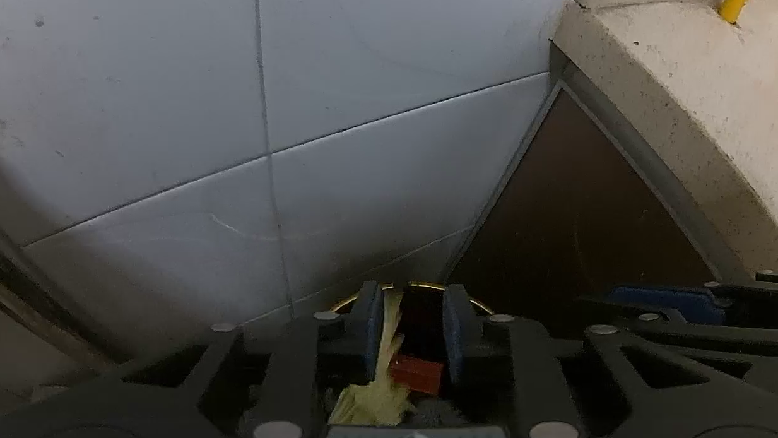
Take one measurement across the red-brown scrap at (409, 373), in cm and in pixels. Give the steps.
Real span ≈ 5.8 cm
Edges: (390, 369), (441, 381)
Span in the image = √((441 − 390)² + (381 − 369)²) = 52 px
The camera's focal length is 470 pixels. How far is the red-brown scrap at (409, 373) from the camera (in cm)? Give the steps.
Distance from the camera = focal length × real span ÷ span in the image = 470 × 5.8 ÷ 52 = 52.4 cm
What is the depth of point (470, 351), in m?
0.10
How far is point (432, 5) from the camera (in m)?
0.23
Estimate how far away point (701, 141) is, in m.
0.24
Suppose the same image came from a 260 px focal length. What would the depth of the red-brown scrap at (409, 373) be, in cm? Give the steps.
Distance from the camera = focal length × real span ÷ span in the image = 260 × 5.8 ÷ 52 = 29.0 cm
